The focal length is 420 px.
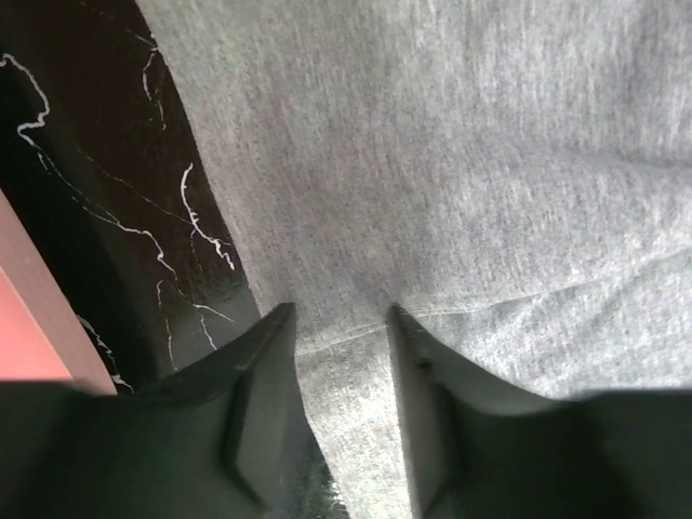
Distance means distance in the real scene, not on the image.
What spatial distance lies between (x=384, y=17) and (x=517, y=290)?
0.096m

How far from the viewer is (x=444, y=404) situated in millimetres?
69

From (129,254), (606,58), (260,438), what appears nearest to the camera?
(260,438)

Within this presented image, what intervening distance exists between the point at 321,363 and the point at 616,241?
0.115 m

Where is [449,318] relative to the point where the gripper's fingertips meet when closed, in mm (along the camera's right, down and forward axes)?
(39, 1, 5)

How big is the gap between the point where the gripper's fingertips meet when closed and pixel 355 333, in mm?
17

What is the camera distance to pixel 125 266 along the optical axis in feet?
0.538

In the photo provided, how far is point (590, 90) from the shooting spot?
4.57 inches

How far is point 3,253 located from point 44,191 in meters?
0.029

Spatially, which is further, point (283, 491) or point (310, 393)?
point (283, 491)

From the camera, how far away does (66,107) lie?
13.9 centimetres

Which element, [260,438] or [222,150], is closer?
[260,438]

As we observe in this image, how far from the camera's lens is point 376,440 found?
0.188 meters

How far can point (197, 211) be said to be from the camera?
0.489 ft

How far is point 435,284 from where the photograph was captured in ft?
0.490

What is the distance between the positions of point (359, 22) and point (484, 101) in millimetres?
42

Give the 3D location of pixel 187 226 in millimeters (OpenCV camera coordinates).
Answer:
(-58, -13, 152)

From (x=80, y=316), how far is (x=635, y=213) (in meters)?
0.213

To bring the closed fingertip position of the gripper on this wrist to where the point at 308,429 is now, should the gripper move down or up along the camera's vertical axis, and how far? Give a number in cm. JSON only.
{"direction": "down", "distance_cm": 5.6}

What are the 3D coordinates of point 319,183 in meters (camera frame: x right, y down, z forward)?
(-0.009, -0.026, 0.139)

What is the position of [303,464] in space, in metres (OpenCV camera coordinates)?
(-0.021, 0.097, 0.202)

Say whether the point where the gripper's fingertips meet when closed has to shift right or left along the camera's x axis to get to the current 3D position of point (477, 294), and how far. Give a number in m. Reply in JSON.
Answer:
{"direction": "right", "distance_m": 0.048}

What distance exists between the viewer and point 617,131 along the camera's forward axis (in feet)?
0.393

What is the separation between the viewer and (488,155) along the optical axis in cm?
12.8

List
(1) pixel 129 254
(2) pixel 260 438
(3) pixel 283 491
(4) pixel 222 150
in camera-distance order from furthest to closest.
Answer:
(3) pixel 283 491, (1) pixel 129 254, (4) pixel 222 150, (2) pixel 260 438
